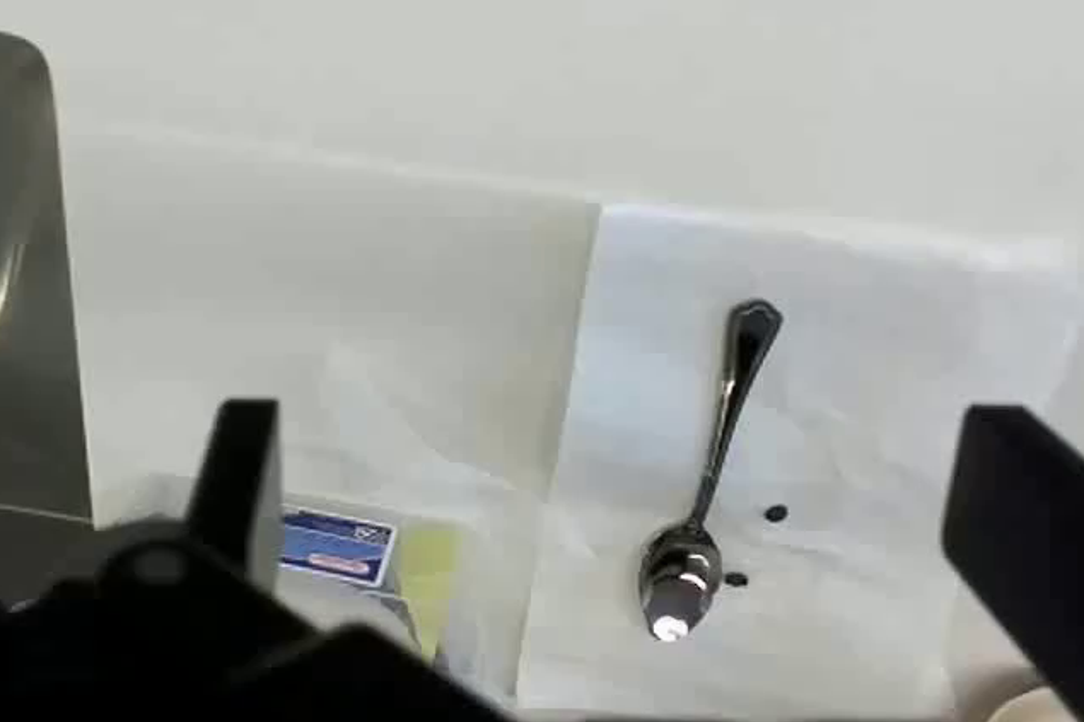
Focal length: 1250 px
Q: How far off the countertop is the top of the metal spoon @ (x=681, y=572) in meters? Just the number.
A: 0.020
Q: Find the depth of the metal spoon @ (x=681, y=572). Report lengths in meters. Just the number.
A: 0.542
